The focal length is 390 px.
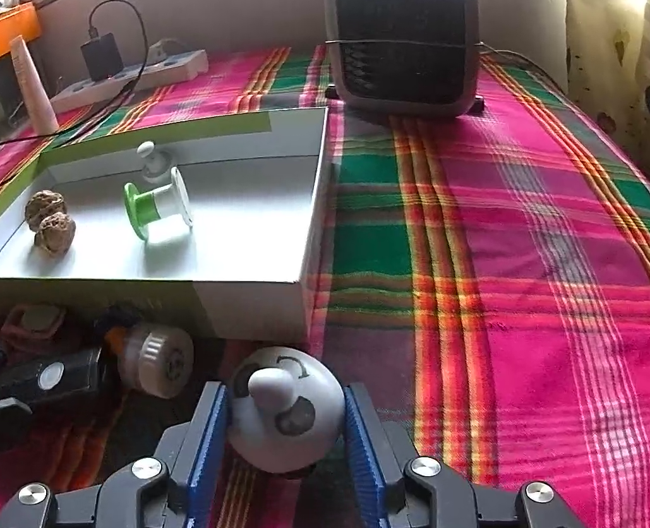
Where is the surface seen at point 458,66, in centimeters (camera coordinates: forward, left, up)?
(24.9, -10.1, 14.6)

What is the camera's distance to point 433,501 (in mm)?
66

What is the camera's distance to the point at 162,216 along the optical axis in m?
0.195

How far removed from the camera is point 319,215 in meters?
0.173

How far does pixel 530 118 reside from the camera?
0.994 feet

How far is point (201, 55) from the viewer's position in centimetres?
45.9

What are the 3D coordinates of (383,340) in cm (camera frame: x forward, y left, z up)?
(15.0, -2.3, -3.0)

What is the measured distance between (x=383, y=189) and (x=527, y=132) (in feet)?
0.530

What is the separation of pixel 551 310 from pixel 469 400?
6.2 centimetres

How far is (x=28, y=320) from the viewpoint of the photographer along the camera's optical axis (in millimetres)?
140

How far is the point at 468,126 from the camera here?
0.932 feet

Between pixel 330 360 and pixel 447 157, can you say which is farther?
pixel 447 157

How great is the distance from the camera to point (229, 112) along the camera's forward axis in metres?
0.329

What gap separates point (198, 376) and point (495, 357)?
0.118 metres

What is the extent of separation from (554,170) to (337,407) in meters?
0.232

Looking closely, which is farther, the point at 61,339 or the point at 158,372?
the point at 61,339

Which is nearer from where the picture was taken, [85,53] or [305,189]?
[305,189]

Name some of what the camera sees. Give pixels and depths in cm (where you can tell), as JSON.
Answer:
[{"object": "white cap", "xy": [158, 356], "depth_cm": 12.1}, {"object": "grey fan heater", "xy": [404, 40], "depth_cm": 24.7}, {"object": "shallow white box", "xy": [312, 201]}, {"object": "grey dome", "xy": [284, 416], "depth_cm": 10.6}]
